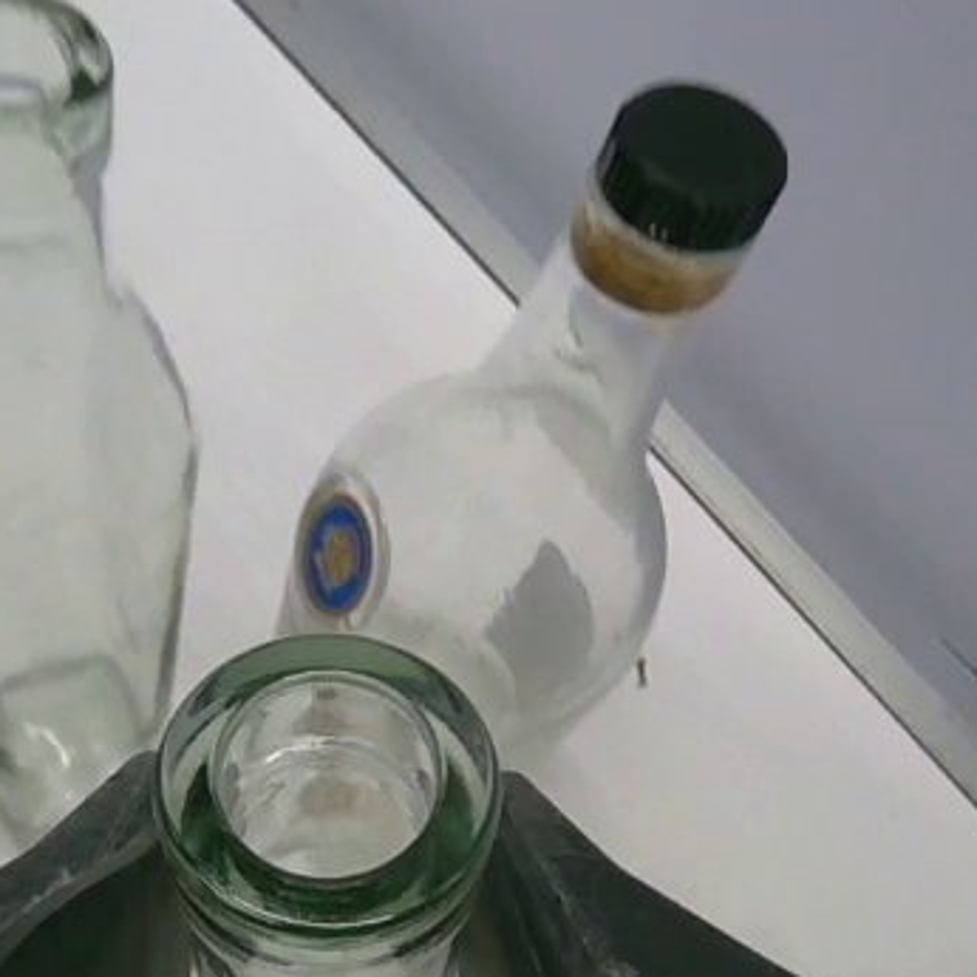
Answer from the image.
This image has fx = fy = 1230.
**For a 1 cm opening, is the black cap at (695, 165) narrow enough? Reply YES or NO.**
NO

